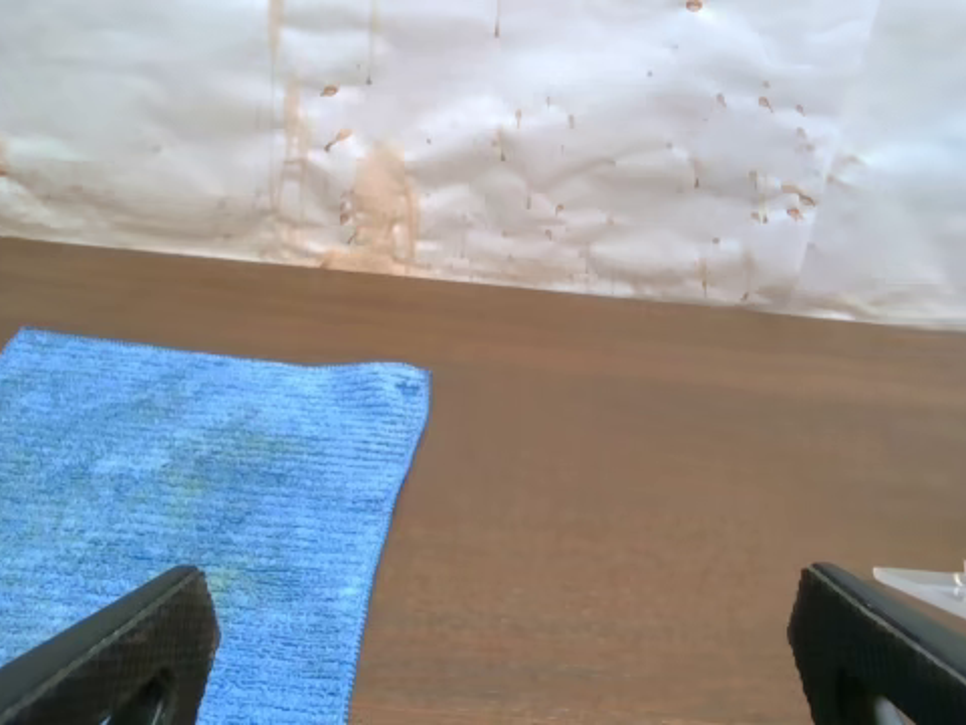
Horizontally speaking, is the cloth at pixel 119,506 right of the tool tip? (Y/N)
N.

How far ahead of the fingertips, in the direction they point, is the cloth at pixel 119,506, in centimeters? Number only.
18.2

